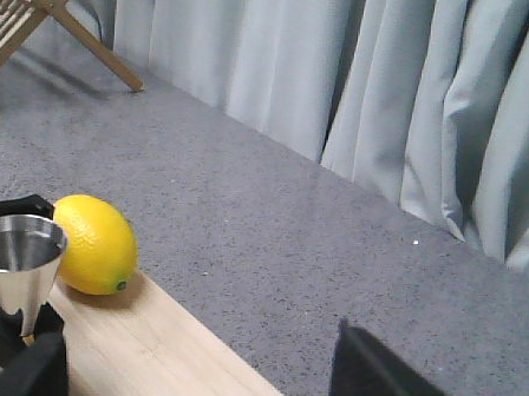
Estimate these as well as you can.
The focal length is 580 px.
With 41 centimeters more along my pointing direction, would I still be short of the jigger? No.
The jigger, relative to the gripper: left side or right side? Left.
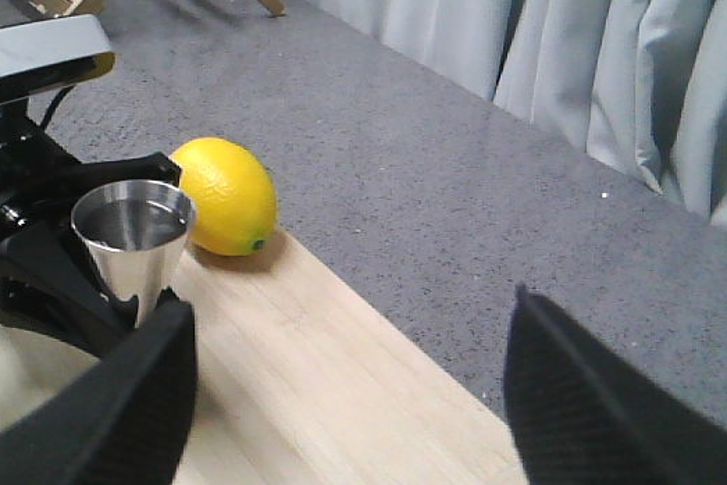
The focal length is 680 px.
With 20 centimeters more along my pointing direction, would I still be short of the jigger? No.
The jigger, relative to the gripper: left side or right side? Left.
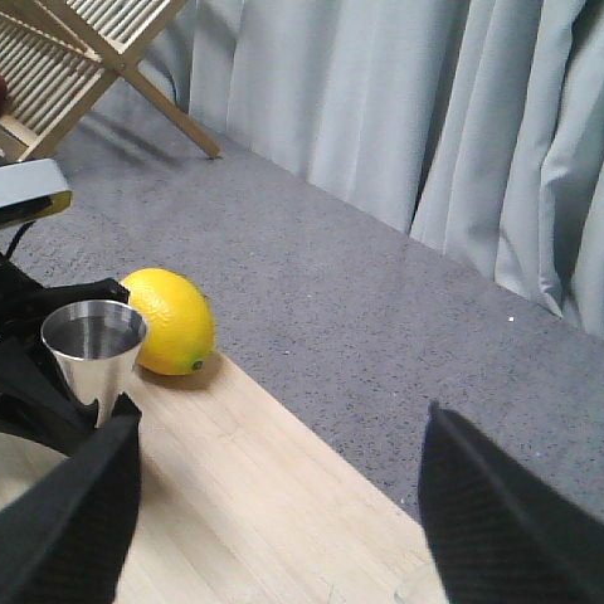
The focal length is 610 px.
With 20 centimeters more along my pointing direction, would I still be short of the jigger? No.
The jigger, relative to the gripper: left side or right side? Left.
